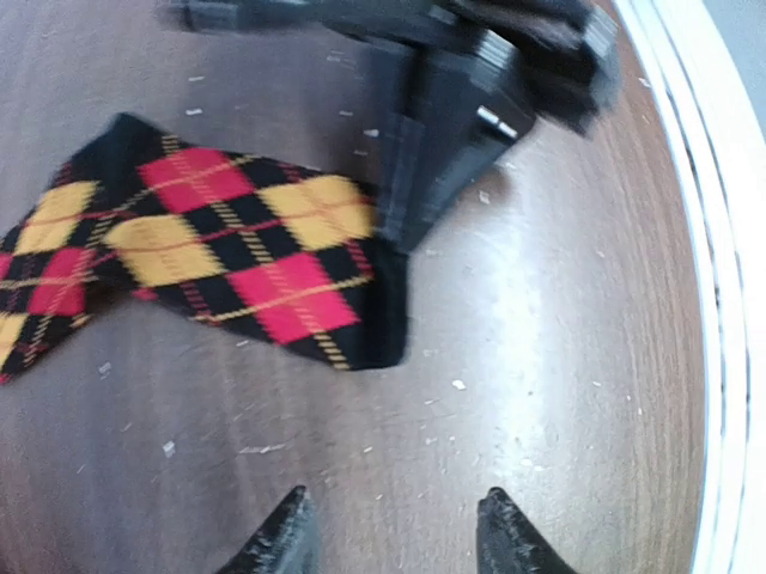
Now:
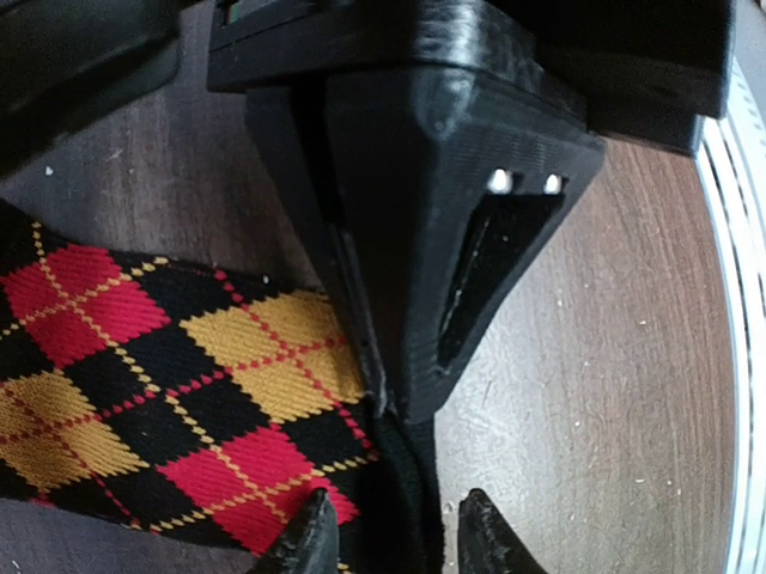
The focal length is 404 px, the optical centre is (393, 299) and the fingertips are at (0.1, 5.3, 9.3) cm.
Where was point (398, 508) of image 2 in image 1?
[383, 317]
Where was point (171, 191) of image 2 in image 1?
[275, 130]
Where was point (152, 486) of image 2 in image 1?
[218, 288]
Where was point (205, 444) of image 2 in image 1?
[258, 262]
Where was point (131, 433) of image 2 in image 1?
[212, 252]
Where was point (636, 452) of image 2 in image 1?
[592, 356]
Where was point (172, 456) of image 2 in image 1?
[236, 268]
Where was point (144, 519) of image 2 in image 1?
[205, 312]
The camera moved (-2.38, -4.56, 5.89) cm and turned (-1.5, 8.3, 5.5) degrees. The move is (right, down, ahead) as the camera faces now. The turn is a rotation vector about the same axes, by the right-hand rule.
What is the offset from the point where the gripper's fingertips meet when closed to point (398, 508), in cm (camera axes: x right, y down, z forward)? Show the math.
Match in image 1: (383, 317)
Lens distortion: too large to triangulate
Depth by eye ~ 9.8 cm
Right of the camera ~ 0.2 cm
Down from the camera ~ 5.6 cm
Offset = (right, down, depth) - fingertips = (0.2, 5.6, 9.8) - (0.1, 5.3, 9.3) = (0.1, 0.3, 0.5) cm
Between the fingers? yes
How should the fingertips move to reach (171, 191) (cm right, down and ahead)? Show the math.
Match in image 1: (275, 130)
Lens distortion: too large to triangulate
Depth by eye ~ 10.0 cm
Right of the camera ~ -6.3 cm
Down from the camera ~ -3.0 cm
Offset = (right, down, depth) - fingertips = (-6.3, -3.0, 10.0) - (0.1, 5.3, 9.3) = (-6.4, -8.3, 0.7) cm
Between the fingers? no
